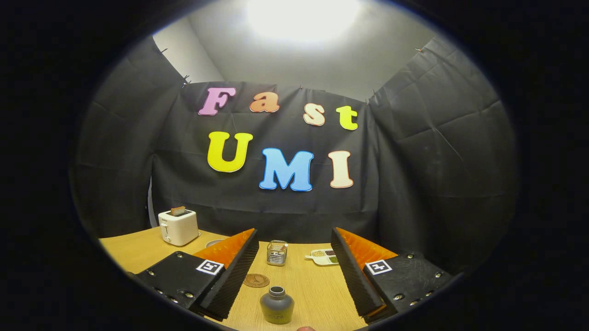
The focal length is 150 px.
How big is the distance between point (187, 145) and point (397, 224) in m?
1.510

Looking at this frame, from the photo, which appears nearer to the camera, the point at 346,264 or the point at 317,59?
the point at 346,264

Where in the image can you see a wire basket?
(276, 253)

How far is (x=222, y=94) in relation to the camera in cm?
105.7

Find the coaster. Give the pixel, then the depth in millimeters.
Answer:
(256,281), 347 millimeters

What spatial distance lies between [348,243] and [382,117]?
1075 mm

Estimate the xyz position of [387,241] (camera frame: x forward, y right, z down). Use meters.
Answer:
(0.624, 0.481, 0.432)

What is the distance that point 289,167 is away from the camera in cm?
93.0

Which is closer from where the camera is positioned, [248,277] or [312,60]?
[248,277]

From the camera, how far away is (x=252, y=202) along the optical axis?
0.876 metres

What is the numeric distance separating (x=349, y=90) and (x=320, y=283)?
174.1cm

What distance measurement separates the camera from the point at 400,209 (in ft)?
2.031

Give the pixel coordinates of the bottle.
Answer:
[276, 305]

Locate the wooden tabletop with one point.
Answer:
(317, 289)

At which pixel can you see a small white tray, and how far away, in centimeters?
(323, 257), 54.0 centimeters

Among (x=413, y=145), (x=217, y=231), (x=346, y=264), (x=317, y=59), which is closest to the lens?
(x=346, y=264)

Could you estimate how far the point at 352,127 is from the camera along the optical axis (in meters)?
0.994

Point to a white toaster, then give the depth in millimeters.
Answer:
[178, 226], 472 millimeters

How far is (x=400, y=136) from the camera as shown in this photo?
2.341ft

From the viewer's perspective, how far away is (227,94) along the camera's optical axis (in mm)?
1054

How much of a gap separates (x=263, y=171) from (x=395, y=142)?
2.760 ft

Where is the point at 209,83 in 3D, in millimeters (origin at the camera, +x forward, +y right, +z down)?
(1063, -901, -1030)

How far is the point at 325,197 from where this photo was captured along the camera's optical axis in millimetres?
889
